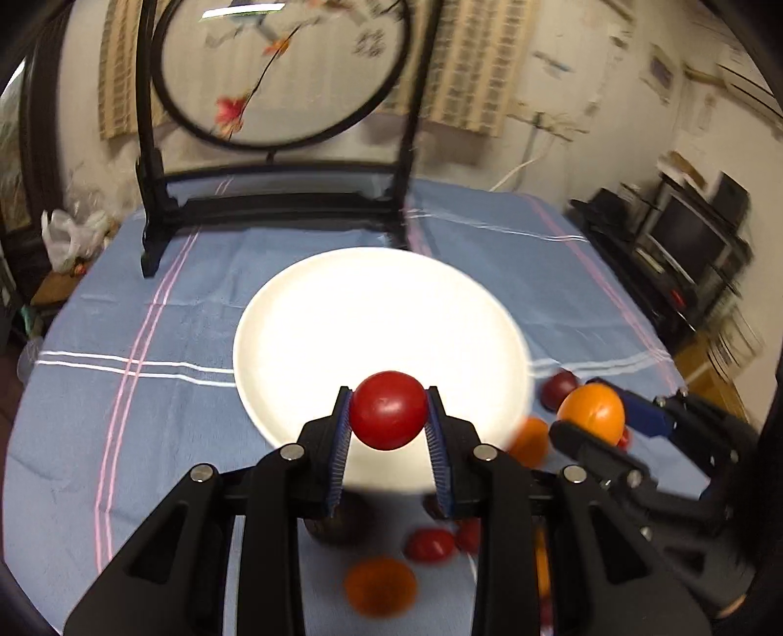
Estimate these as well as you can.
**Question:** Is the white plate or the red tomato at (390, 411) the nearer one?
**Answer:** The red tomato

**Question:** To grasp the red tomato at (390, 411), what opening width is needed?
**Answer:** Approximately 1.1 inches

